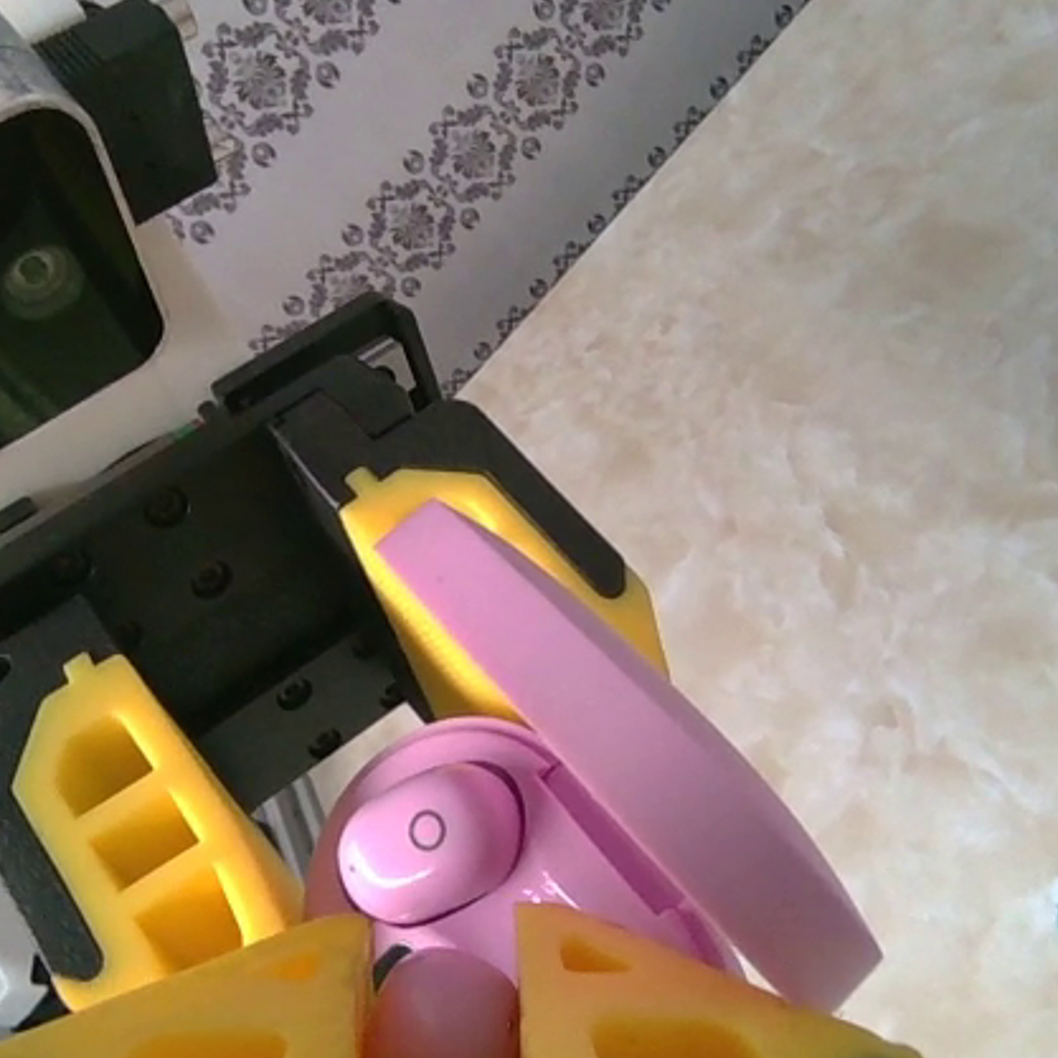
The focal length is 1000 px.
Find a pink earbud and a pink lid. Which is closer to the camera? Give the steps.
Pink earbud: at (427, 846), depth: about 10.7 cm
Pink lid: at (625, 731), depth: about 8.1 cm
Depths: 8.1 < 10.7
Closer to the camera: pink lid
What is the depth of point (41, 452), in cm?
14.9
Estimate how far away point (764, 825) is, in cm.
7.6
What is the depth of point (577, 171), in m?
0.683
